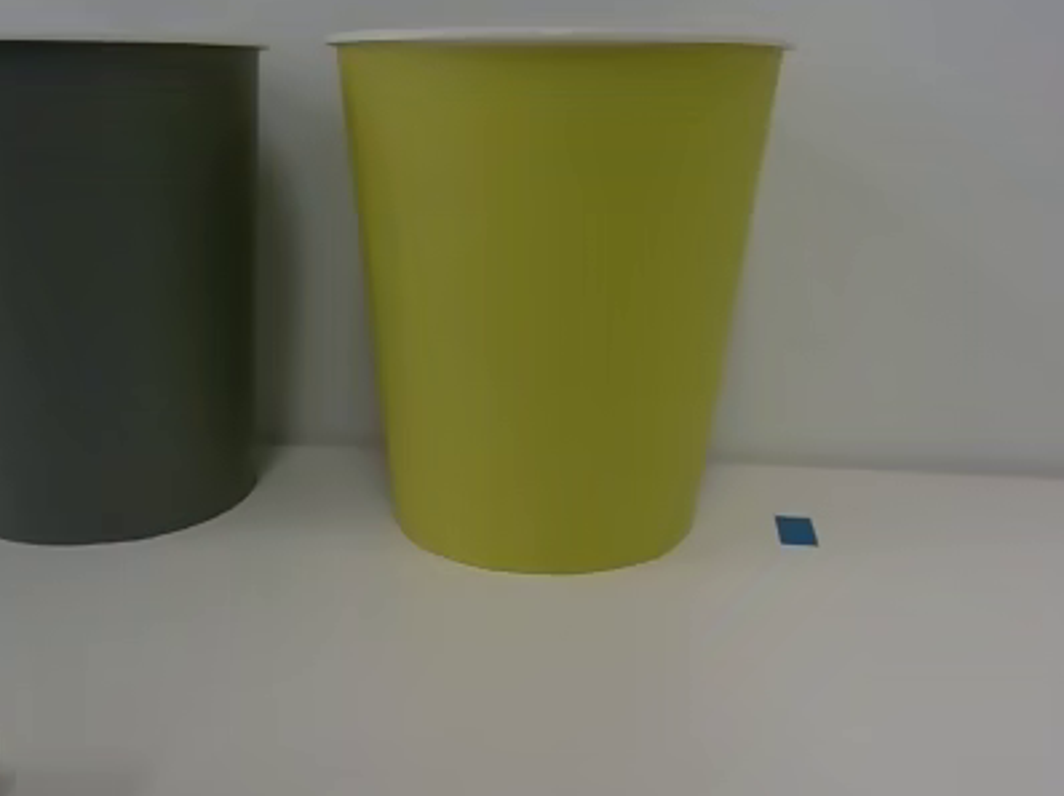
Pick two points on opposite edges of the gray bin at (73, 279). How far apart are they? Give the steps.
Real size ~ 22.8 cm
Edges: (52, 41), (52, 540)
Size in pixels = 540 - 41 = 499 px
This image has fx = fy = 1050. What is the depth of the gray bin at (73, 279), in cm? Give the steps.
Depth = focal length * real size / size in pixels = 1050 * 22.8 / 499 = 48.0 cm
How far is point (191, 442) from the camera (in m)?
0.527
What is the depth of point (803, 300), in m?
0.597
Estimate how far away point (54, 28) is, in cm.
56.8
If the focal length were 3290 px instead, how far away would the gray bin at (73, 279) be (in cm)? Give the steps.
Depth = focal length * real size / size in pixels = 3290 * 22.8 / 499 = 150.3 cm
